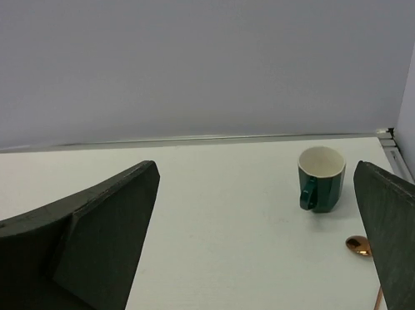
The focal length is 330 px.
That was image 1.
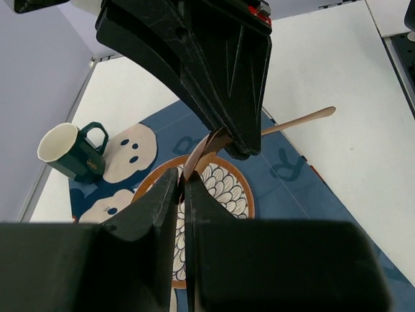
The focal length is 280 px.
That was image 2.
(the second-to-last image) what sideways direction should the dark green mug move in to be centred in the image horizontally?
left
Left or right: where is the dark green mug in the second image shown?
left
